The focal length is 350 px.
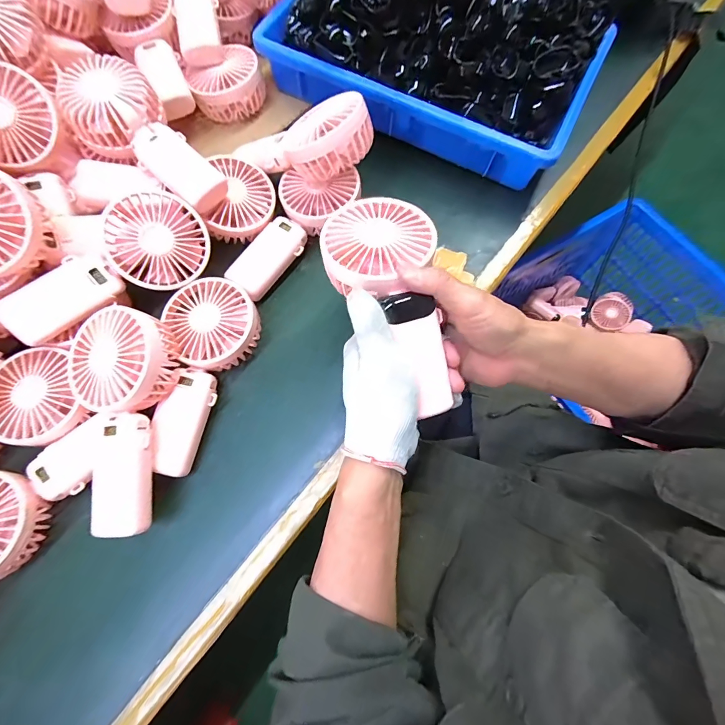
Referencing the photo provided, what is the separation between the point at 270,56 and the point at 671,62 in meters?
0.566

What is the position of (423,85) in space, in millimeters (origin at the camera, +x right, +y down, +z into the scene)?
(67, -305, 389)

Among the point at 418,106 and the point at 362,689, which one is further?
the point at 418,106

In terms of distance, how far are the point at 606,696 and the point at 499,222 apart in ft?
1.423

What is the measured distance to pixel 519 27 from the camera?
0.387m

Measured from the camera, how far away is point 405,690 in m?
0.222

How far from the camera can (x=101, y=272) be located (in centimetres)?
31.7

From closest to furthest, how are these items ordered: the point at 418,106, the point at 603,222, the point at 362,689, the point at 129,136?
the point at 362,689
the point at 129,136
the point at 418,106
the point at 603,222

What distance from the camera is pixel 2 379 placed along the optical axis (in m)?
0.316

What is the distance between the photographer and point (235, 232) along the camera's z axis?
1.213ft

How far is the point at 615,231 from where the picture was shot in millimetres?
870

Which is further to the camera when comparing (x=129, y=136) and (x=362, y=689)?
(x=129, y=136)

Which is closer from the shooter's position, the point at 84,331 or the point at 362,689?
the point at 362,689

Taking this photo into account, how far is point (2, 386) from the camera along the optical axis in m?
0.314

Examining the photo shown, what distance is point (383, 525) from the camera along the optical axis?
0.793ft

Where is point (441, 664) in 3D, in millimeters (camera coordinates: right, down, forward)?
(54, 206, 241)

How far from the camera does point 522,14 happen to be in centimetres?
37.9

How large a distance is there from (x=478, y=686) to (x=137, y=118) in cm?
52.5

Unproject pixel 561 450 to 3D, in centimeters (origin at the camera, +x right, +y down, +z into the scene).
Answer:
(20.5, 9.0, 36.3)

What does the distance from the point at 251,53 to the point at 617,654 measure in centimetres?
61.2

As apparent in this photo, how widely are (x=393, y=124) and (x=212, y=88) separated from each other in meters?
0.209

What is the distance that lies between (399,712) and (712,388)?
0.321m

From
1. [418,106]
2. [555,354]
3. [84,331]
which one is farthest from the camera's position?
[418,106]
